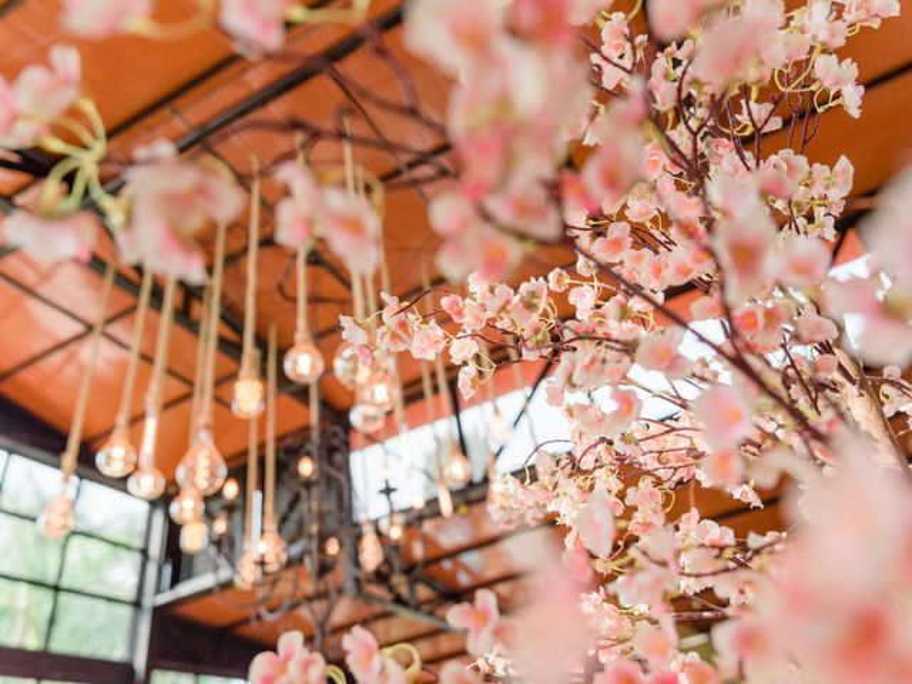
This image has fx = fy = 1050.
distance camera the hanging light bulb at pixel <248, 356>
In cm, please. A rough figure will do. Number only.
244

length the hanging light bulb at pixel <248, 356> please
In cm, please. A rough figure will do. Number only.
62

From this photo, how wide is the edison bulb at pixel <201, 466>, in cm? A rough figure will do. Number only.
12

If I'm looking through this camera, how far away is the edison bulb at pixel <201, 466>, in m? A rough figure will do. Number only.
2.46

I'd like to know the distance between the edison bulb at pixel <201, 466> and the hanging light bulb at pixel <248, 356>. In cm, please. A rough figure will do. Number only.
28

